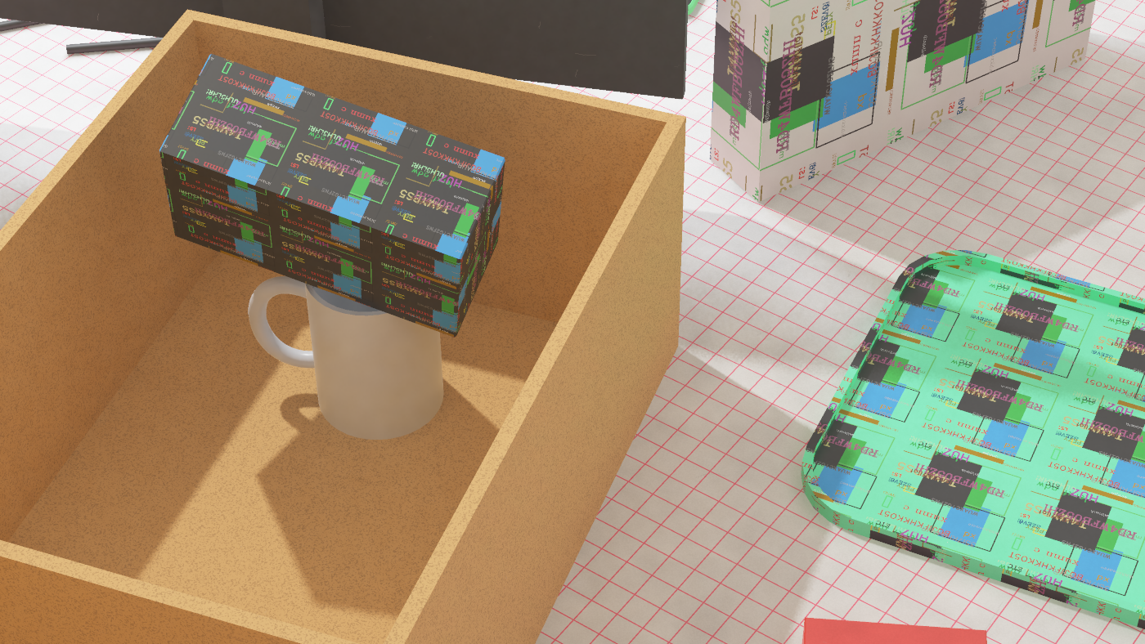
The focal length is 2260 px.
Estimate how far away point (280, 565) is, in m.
1.206
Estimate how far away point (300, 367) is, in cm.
129.0
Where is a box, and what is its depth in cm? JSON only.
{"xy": [333, 194], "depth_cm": 113.8}
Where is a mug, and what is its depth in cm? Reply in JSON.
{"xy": [359, 361], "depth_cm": 123.4}
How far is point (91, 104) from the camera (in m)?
1.510
